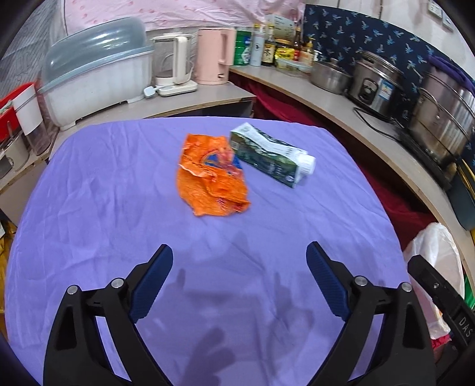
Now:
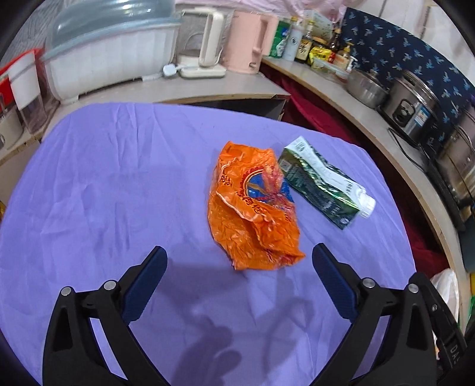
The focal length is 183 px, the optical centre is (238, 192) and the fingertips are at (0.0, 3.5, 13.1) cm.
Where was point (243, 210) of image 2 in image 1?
[195, 170]
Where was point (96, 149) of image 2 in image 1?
[98, 154]
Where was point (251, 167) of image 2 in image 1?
[208, 149]
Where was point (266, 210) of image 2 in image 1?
[213, 171]
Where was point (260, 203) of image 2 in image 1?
[209, 167]
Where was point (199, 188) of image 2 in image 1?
[172, 169]
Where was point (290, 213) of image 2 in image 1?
[238, 175]
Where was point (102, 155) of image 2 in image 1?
[102, 158]
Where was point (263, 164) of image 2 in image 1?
[217, 146]
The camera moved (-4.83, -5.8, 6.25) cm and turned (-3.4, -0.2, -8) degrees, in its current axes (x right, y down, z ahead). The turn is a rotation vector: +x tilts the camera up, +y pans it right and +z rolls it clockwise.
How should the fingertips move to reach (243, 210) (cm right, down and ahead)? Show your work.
Same point in image 1: (195, 170)
Lens distortion: small
Without the rotation = (195, 170) rotated by (3.4, 0.2, 8) degrees = (200, 153)
Shift in y = 153 - 210 = -57 px
Pixels from centre = 153 - 192 = -39 px
Depth = (focal length * move down - pixels from centre * move ahead) / shift = (183 * (-5.8) - (-39) * 6.25) / (-57) = (-1061.4 - (-243.75)) / (-57) = -817.65 / (-57) = 14.3 cm
Right of the camera = (x - centre x) * depth / focal length = (243 - 238) * 14.3 / 183 = 0.4 cm
Down from the camera = (y - centre y) * depth / focal length = (210 - 192) * 14.3 / 183 = 1.4 cm
From the fingertips = (right, down, depth) - fingertips = (0.4, 1.4, 14.3) - (0.0, 3.5, 13.1) = (0.4, -2.1, 1.2) cm
If I closed now, would that point be between the fingertips? no
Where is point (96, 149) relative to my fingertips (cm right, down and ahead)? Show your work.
Same point in image 1: (98, 154)
Lens distortion: too large to triangulate
Depth by eye: about 18.5 cm
Right of the camera: about -18.9 cm
Down from the camera: about -5.8 cm
From the fingertips = (right, down, depth) - fingertips = (-18.9, -5.8, 18.5) - (0.0, 3.5, 13.1) = (-18.9, -9.3, 5.4) cm
If I closed now, would that point be between the fingertips? no
